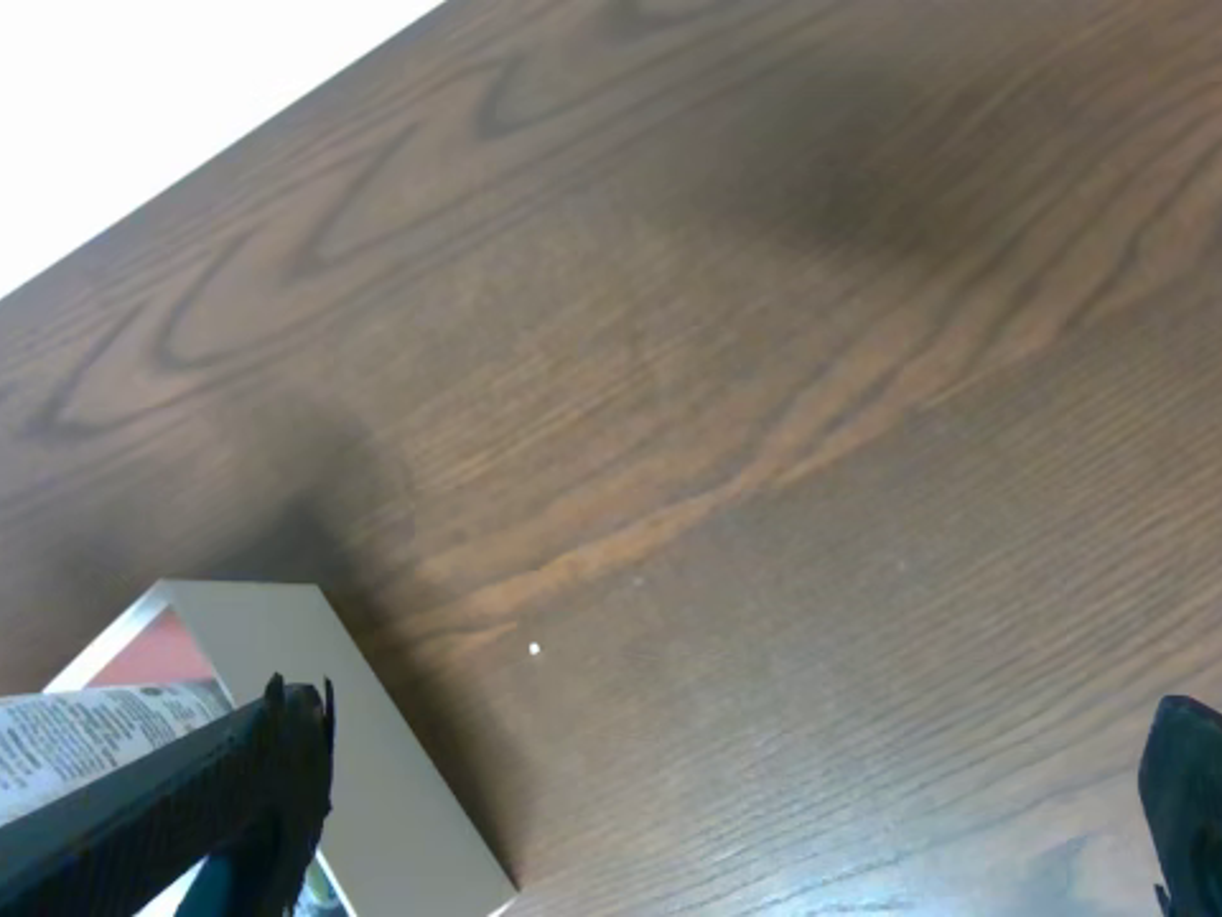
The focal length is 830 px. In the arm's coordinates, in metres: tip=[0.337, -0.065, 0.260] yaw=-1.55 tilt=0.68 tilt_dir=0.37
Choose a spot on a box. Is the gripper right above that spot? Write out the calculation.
Box: at (235, 632)
Going straight down, the gripper lands at: (904, 663)
Error right in the picture ≈ -0.280 m
Error up in the picture ≈ 0.010 m
Picture right, in the arm's axes = (cos(yaw), sin(yaw)) = (cos(-1.55), sin(-1.55)) = (0.021, -1.000)
Picture up, in the arm's axes = (-sin(yaw), cos(yaw)) = (1.000, 0.021)
Move = error right × picture right + error up × picture up = -0.280 × (0.021, -1.000) + 0.010 × (1.000, 0.021) = (0.004, 0.280) m
Target = tip + move = (0.337, -0.065) + (0.004, 0.280) = (0.341, 0.215) m
Distance to move = √(0.004² + 0.280²) = 0.280 m
Lined up (within 0.02 m)? 0.280 ≥ 0.02, so no
